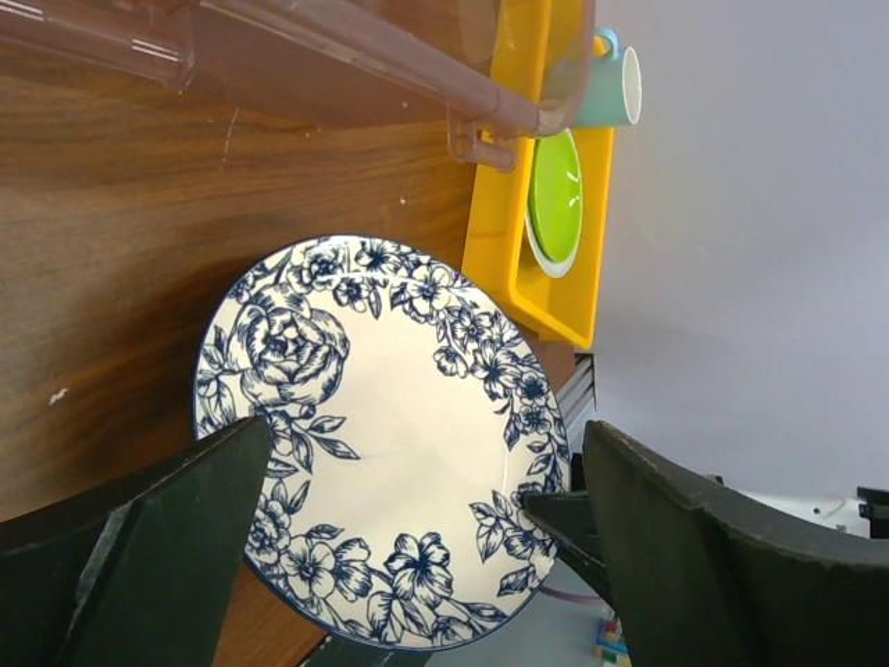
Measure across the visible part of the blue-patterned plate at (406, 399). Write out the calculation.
True span ≈ 20.6 cm
Edge pixels: (307, 242), (466, 641)
Span in the image = √((466 - 307)² + (641 - 242)²) = 430 px
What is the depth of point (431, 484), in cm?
28.1
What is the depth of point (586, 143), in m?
0.702
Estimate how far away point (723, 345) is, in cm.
74.7
